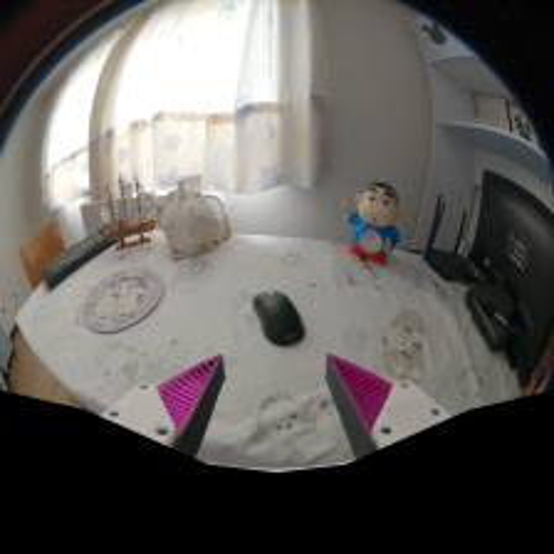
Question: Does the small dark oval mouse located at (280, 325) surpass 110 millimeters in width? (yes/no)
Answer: No.

